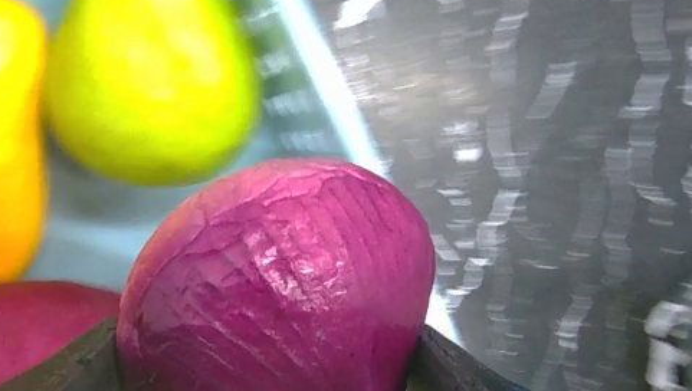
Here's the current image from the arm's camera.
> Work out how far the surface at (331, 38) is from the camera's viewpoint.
0.272 metres
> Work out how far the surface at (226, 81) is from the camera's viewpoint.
0.198 metres
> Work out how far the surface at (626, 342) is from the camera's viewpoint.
0.337 metres
